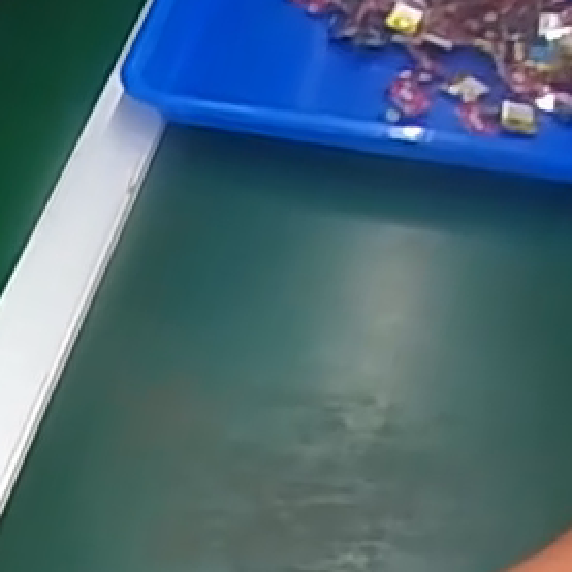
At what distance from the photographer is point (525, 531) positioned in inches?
19.16

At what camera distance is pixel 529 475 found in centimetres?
50.7

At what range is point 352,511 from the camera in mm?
487

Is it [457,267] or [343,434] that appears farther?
[457,267]

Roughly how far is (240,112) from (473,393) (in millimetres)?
202

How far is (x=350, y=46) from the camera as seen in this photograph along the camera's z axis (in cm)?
70.5

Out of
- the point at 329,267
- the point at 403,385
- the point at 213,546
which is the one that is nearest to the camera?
the point at 213,546

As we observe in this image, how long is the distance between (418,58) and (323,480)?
0.295m

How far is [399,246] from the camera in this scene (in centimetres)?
62.2

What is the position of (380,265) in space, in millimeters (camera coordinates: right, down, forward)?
(46, -10, 605)

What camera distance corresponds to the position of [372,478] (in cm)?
49.9

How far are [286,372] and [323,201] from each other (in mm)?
135

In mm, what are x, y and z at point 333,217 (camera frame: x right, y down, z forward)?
(24, -35, 641)

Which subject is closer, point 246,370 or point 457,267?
point 246,370

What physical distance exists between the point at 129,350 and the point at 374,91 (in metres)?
0.225

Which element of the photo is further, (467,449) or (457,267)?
(457,267)

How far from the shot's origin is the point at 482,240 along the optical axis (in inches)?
24.41

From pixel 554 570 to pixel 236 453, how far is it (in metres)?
0.151

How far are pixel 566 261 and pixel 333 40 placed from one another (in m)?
0.200

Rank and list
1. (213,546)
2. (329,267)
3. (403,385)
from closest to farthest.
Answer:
(213,546)
(403,385)
(329,267)

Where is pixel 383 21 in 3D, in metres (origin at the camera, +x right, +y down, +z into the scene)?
(0.055, -0.151, 0.718)

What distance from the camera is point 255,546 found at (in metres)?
0.473

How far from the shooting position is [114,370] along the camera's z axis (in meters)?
0.531
